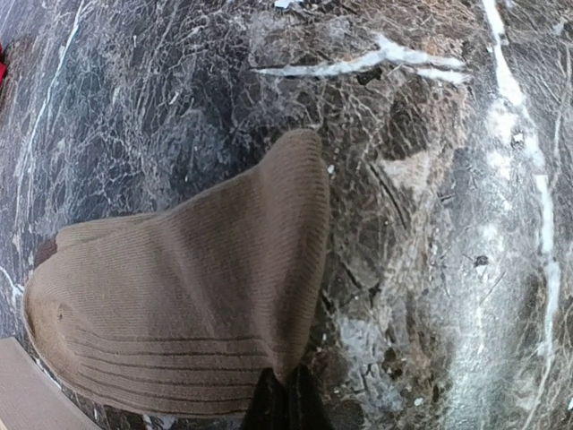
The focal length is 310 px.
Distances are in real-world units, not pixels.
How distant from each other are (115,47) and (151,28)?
0.027m

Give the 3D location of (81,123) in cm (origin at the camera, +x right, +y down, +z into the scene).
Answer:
(-10.5, -5.0, 13.6)

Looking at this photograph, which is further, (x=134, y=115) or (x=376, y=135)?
(x=134, y=115)

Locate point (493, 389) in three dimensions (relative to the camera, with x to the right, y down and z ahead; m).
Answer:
(0.070, 0.057, 0.073)

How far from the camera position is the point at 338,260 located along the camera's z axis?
0.092m

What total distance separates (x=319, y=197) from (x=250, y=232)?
2.2 centimetres

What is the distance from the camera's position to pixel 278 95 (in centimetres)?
9.8

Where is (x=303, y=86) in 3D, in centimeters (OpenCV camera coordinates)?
(0.8, -4.3, 9.6)

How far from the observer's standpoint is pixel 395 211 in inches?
3.38

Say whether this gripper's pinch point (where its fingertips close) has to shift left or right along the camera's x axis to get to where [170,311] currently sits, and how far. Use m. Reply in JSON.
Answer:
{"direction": "left", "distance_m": 0.040}

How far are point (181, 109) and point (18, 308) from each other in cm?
20.3

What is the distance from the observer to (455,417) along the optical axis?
0.076 m

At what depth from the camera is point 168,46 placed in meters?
0.116

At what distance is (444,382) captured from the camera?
0.259 ft

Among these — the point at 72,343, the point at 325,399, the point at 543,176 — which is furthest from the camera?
the point at 72,343

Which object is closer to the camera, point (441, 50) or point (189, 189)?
point (441, 50)

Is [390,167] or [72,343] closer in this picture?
[390,167]

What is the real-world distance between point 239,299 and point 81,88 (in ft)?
0.481

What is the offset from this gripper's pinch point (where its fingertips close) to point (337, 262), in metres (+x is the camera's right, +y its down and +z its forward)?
(0.015, -0.038, 0.001)

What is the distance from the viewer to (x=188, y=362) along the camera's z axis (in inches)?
3.87

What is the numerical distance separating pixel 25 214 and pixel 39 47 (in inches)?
5.34

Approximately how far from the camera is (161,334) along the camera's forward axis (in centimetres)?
10.1

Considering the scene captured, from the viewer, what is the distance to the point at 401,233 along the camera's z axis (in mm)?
85

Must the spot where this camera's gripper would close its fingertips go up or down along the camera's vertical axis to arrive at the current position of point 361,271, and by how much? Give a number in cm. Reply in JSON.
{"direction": "up", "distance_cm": 3.5}

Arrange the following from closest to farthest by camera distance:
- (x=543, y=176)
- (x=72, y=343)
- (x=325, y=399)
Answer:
1. (x=543, y=176)
2. (x=325, y=399)
3. (x=72, y=343)

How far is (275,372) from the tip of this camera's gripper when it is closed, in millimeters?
10

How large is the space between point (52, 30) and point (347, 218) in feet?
0.831
